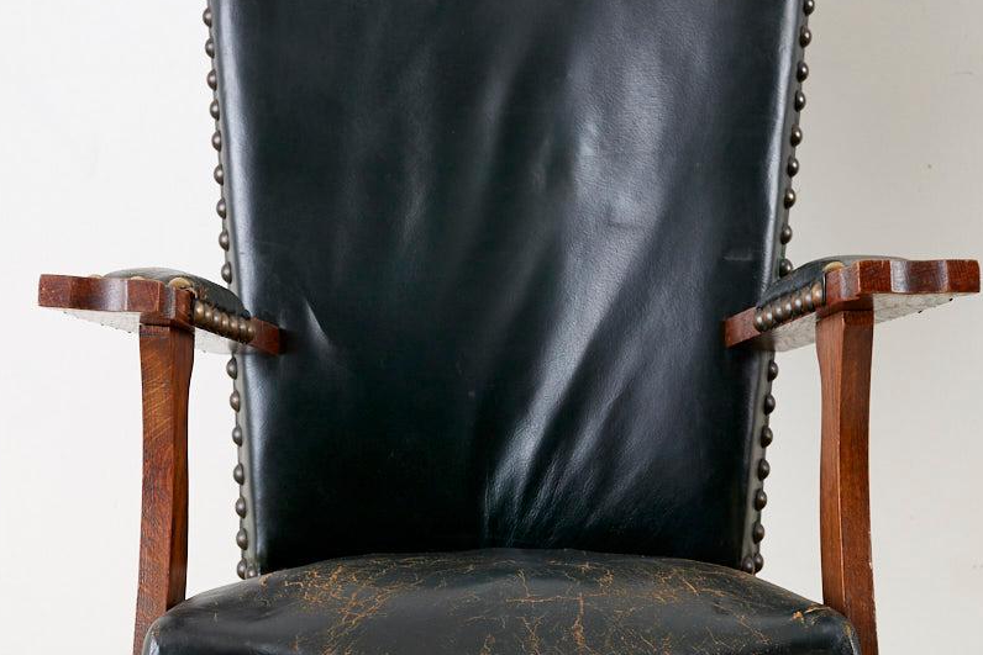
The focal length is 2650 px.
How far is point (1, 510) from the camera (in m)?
2.925
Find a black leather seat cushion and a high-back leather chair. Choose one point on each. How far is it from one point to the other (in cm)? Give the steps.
Black leather seat cushion: at (504, 645), depth ~ 191.8 cm
High-back leather chair: at (505, 369), depth ~ 232.0 cm
Offset in the image plane ~ 21.4 cm
Depth offset = 232.0 - 191.8 = 40.2 cm
Total distance = sqrt(offset in the image plane**2 + depth offset**2) = sqrt(21.4**2 + 40.2**2) = 45.5 cm
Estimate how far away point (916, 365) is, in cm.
284.4
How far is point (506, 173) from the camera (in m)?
2.340
